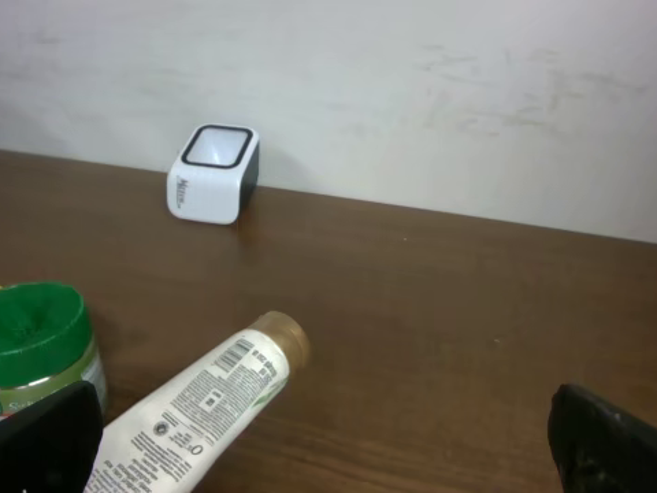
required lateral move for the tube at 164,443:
Left.
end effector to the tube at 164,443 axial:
99mm.
